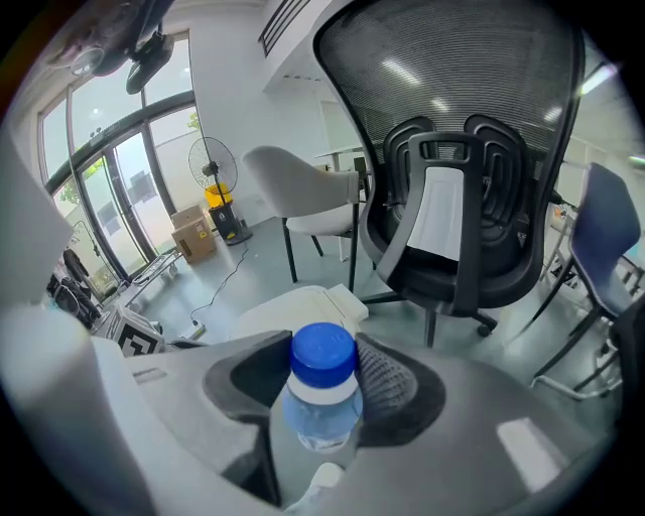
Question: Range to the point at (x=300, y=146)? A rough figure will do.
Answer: 267 centimetres or so.

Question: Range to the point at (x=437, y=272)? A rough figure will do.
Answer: 29 centimetres or so.

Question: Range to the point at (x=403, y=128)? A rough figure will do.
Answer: 24 centimetres or so.

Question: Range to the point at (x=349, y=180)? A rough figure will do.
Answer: 50 centimetres or so.

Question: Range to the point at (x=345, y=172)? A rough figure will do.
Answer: 49 centimetres or so.

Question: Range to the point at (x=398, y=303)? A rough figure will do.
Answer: 74 centimetres or so.

